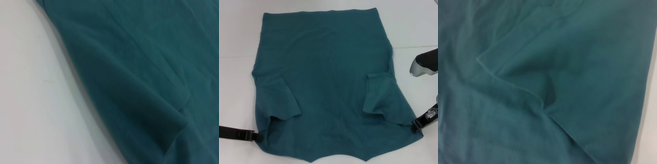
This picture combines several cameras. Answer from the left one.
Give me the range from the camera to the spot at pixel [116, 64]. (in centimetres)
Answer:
22.2
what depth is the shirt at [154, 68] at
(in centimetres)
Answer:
25.1
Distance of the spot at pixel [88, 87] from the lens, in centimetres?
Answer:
20.2
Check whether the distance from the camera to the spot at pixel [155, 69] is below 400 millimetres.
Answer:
Yes
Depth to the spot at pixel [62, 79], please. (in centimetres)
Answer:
19.3
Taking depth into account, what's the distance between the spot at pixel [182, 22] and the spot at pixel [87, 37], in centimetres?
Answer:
17.4
